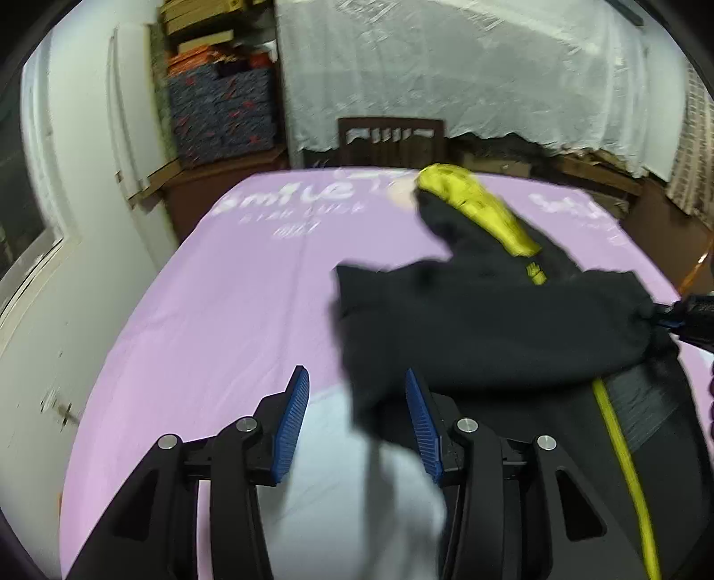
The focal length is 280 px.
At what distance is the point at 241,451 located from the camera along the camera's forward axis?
0.062 metres

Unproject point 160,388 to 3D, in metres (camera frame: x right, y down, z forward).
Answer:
(-0.168, 0.073, 0.179)

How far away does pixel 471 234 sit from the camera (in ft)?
1.000

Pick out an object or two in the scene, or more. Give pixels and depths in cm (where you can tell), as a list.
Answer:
- white lace cloth [446, 66]
- yellow zip [620, 455]
- purple sheet [223, 312]: 24.5 cm
- white wall [89, 178]
- dark wooden chair [391, 138]: 77.7 cm
- black hooded jacket [491, 321]: 19.6 cm

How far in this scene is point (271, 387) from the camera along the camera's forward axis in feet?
0.621

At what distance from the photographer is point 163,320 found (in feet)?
0.775

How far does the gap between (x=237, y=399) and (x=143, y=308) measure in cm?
19.0

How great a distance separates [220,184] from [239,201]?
0.743m

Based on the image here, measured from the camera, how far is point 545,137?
2.744ft

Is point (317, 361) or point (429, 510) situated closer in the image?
point (429, 510)

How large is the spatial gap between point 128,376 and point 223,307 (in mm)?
124

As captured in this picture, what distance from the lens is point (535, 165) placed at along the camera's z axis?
0.992 meters

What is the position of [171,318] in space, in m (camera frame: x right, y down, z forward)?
(-0.196, 0.017, 0.238)

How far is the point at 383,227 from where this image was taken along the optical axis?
1.176ft

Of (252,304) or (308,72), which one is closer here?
(252,304)

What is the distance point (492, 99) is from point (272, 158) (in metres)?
0.941

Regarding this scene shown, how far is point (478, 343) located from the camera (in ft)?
0.562

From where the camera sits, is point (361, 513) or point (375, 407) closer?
point (361, 513)
